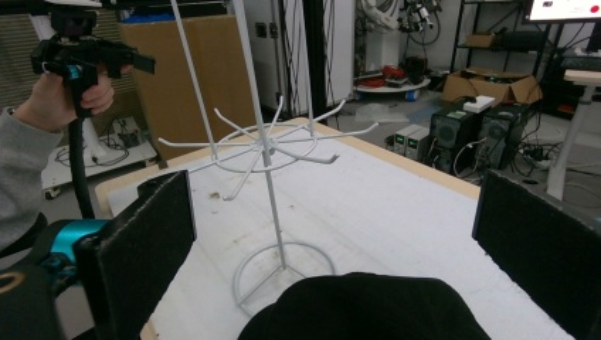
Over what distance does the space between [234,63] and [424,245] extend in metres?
1.949

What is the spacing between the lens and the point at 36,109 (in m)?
0.452

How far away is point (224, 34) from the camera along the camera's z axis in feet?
6.498

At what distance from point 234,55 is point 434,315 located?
2108 mm

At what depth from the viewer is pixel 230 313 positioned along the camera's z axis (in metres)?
0.364

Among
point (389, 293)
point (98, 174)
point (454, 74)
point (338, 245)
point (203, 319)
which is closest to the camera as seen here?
point (389, 293)

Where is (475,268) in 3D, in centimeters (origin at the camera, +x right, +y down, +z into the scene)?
(22.7, 12.8, 39.6)

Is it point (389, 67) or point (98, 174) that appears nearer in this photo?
point (98, 174)

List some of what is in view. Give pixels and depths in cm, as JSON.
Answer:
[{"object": "cap", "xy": [362, 309], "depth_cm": 23.5}, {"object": "rack", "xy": [265, 152], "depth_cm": 28.4}]

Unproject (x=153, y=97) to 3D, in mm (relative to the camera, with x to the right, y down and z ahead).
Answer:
(-901, -447, 1887)

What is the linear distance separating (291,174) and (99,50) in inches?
15.01

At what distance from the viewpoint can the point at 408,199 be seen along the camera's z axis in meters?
0.537

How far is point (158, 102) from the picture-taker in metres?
1.914

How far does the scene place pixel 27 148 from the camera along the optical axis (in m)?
0.469

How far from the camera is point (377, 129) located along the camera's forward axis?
247.7cm

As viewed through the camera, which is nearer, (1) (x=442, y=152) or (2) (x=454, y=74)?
(1) (x=442, y=152)

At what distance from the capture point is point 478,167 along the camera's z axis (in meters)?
1.803

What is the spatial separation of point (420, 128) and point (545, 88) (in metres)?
1.451
